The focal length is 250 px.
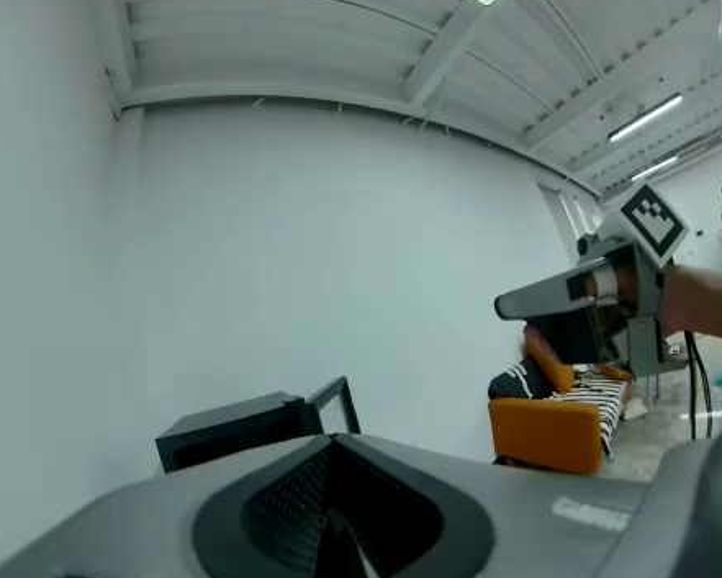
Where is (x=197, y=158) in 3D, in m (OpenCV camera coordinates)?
(-0.803, -0.700, 1.035)

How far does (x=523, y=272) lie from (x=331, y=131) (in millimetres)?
1840

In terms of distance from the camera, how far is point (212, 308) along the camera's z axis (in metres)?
0.87

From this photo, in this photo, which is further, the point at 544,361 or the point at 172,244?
the point at 544,361

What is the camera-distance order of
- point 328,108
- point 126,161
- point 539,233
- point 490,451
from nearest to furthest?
point 126,161 → point 490,451 → point 328,108 → point 539,233

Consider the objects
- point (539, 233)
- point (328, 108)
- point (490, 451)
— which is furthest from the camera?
point (539, 233)

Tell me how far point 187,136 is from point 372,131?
1202 millimetres

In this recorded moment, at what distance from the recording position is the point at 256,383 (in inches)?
34.02

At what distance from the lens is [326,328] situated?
3.525ft

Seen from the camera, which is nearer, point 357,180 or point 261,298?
point 261,298

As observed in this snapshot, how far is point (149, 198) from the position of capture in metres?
0.87

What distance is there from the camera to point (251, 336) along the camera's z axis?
0.91 metres

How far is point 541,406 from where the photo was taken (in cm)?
113.0

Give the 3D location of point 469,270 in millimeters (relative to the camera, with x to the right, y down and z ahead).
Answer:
(725, -128, 1642)

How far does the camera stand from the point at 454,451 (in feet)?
3.97

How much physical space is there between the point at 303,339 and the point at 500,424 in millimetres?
1344

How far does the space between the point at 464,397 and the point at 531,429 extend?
0.44 metres

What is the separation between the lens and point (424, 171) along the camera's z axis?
5.771 ft

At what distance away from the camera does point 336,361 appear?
105.0cm

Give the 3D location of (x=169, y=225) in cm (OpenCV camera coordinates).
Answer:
(-82.2, -30.6, 88.4)

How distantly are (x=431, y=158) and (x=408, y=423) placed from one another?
186.2 cm

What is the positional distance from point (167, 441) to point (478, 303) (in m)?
1.73

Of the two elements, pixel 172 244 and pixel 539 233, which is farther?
pixel 539 233
